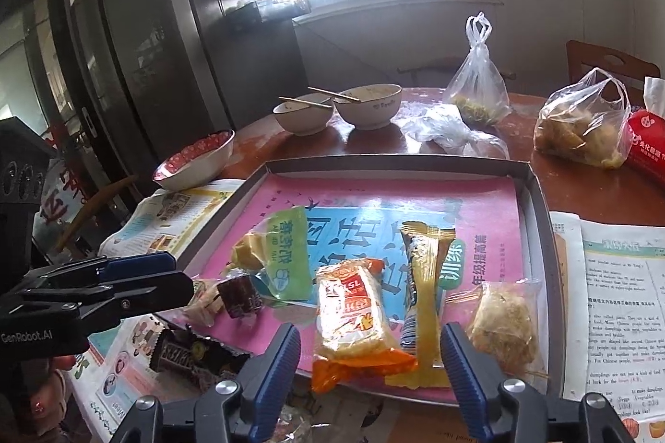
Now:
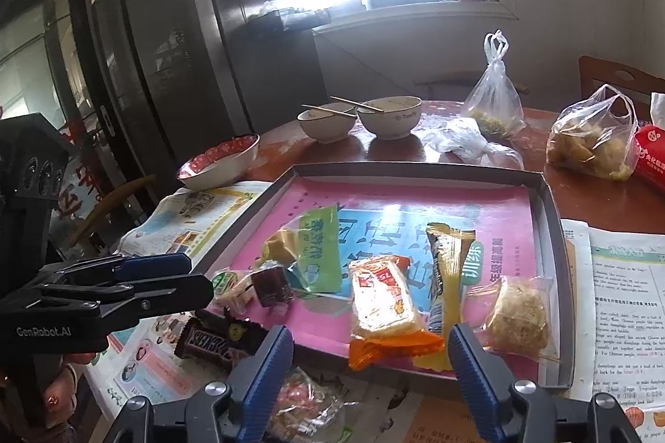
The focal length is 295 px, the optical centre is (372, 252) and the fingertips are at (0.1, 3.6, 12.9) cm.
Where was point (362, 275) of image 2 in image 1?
[329, 283]
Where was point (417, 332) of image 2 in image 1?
[386, 350]
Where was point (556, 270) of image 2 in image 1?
[545, 270]
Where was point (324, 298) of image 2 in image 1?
[293, 306]
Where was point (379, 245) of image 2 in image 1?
[353, 246]
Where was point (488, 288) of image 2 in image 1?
[469, 294]
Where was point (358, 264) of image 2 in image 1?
[327, 271]
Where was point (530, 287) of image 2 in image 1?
[515, 294]
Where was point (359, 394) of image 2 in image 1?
[330, 412]
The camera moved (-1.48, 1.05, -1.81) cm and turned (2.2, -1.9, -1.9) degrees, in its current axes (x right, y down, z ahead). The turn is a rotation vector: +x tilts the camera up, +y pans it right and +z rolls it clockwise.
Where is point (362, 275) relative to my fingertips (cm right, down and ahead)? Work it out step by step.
In image 1: (329, 283)
Lens distortion: small
With the camera's turn undone = (329, 283) rotated by (-2.2, 1.9, 1.9) degrees = (338, 293)
Parallax in x = 338 - 362 = -24 px
Pixels from centre = 338 - 372 = -34 px
Depth = (focal length * move right - pixels from centre * move ahead) / parallax = (295 * (-1.48) - (-34) * (-1.81)) / (-24) = (-436.6 - 61.54) / (-24) = -498.14 / (-24) = 20.8 cm
Right of the camera = (x - centre x) * depth / focal length = (362 - 372) * 20.8 / 295 = -0.7 cm
Down from the camera = (y - centre y) * depth / focal length = (275 - 252) * 20.8 / 295 = 1.6 cm
Offset = (right, down, depth) - fingertips = (-0.7, 1.6, 20.8) - (0.1, 3.6, 12.9) = (-0.8, -2.0, 7.9) cm
Between the fingers? no
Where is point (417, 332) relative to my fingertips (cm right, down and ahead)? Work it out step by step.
In image 1: (386, 350)
Lens distortion: small
With the camera's turn undone = (386, 350) rotated by (-2.2, 1.9, 1.9) degrees = (393, 364)
Parallax in y = 364 - 332 = 32 px
Pixels from centre = 364 - 252 = 112 px
Depth = (focal length * move down - pixels from centre * move ahead) / parallax = (295 * 1.05 - 112 * (-1.81)) / 32 = (309.75 - (-202.72)) / 32 = 512.47 / 32 = 16.0 cm
Right of the camera: about 2.5 cm
Down from the camera: about 4.5 cm
Offset = (right, down, depth) - fingertips = (2.5, 4.5, 16.0) - (0.1, 3.6, 12.9) = (2.4, 0.9, 3.1) cm
Between the fingers? no
